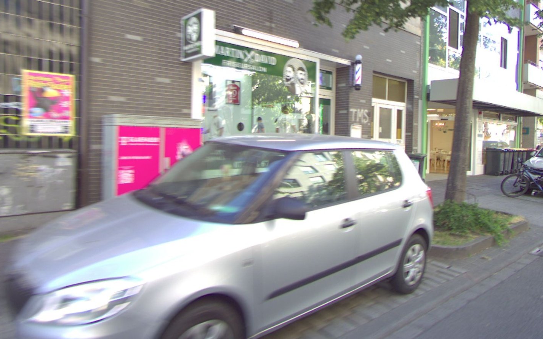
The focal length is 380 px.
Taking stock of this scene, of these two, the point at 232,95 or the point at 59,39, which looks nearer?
the point at 59,39

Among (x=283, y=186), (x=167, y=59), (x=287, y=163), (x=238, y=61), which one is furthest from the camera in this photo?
(x=238, y=61)

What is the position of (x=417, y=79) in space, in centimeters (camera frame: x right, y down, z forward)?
(453, -270, 1164)

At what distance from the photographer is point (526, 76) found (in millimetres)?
18352

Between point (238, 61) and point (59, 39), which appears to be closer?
point (59, 39)

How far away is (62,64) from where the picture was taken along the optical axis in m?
5.17

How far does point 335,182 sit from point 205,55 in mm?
3196

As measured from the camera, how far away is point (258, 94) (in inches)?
528

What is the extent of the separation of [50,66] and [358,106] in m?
7.04

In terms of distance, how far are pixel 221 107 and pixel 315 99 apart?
16.3 ft

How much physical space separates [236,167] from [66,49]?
12.6ft

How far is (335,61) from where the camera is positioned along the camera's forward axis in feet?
31.0

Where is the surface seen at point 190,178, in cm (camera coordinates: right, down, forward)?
(-61, 6, 286)

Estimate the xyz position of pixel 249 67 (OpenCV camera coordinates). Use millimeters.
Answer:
(-441, -1932, 7323)

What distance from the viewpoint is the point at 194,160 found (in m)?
3.25

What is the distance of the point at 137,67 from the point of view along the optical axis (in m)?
5.90

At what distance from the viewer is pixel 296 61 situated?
26.8ft

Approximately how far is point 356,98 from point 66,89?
6.74 m

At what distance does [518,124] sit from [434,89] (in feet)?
31.3

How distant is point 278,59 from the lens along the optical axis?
25.6 feet

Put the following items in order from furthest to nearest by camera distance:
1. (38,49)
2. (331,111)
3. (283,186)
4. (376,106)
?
(376,106) → (331,111) → (38,49) → (283,186)

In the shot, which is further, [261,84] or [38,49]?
[261,84]

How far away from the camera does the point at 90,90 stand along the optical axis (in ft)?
17.9
